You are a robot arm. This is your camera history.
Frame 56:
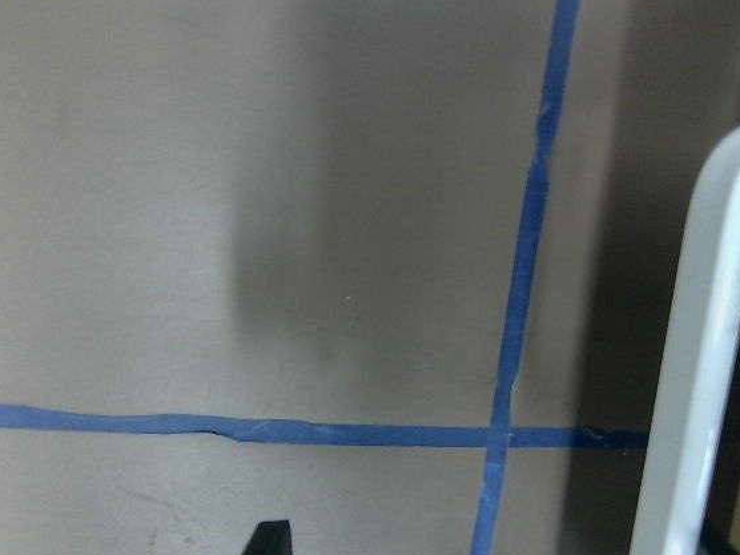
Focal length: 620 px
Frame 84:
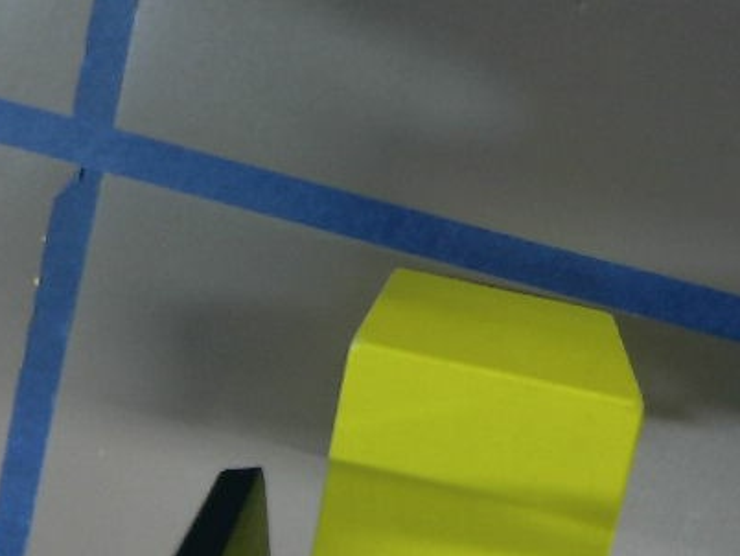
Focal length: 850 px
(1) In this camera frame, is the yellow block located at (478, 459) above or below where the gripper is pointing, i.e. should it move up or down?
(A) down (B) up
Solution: B
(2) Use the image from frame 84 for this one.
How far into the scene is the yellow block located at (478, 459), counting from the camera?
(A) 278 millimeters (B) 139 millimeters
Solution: B
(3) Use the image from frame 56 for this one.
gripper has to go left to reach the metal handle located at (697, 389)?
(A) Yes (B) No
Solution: B
